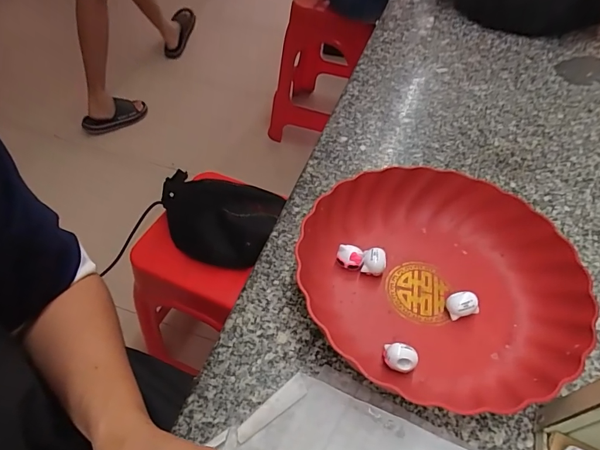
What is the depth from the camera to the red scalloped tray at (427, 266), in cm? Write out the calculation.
Edge pixels: (297, 285), (592, 285)
True size across the view: about 26.9 cm
Size in pixels = 592 - 297 = 295 px
Focal length: about 400 px
Distance = focal length * true size / size in pixels = 400 * 26.9 / 295 = 36.5 cm
